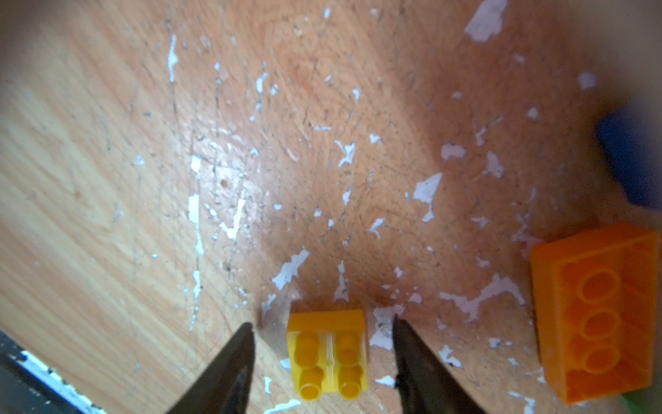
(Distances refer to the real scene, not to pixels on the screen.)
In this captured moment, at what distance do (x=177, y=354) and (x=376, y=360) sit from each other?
0.092 meters

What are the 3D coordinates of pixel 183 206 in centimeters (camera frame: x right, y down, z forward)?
(-5.3, 0.2, 8.7)

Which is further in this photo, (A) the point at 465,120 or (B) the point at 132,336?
(B) the point at 132,336

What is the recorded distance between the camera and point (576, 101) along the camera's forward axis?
75 mm

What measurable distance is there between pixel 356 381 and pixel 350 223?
0.059 m

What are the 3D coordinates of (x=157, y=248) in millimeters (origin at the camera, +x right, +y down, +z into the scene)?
(-67, 17, 92)

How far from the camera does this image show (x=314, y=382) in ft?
0.302

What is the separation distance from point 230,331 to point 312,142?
0.086m

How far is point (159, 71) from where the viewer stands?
7.5 cm

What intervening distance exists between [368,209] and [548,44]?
7.3cm

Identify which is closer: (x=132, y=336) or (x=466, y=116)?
(x=466, y=116)

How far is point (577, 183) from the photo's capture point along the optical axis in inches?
3.25

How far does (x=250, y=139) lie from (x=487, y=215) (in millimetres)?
90

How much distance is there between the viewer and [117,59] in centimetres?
7.4

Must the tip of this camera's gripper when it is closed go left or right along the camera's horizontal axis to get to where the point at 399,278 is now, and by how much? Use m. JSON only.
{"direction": "right", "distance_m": 0.030}

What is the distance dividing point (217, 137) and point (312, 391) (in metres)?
0.100

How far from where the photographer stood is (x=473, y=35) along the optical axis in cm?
7.1

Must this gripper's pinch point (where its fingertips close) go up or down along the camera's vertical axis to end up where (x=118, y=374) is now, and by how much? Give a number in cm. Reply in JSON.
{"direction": "down", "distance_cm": 2.7}

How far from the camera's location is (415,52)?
0.072 m

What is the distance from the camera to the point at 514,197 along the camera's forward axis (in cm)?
8.4

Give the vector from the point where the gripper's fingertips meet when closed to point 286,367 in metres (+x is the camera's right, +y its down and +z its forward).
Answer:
(-0.018, 0.022, 0.014)

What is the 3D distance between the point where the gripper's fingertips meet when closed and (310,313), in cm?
1.0

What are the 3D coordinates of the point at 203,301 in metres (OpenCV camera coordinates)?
(-0.052, 0.040, 0.099)

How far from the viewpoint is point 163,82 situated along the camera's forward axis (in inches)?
2.98

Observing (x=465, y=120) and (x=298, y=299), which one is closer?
(x=465, y=120)
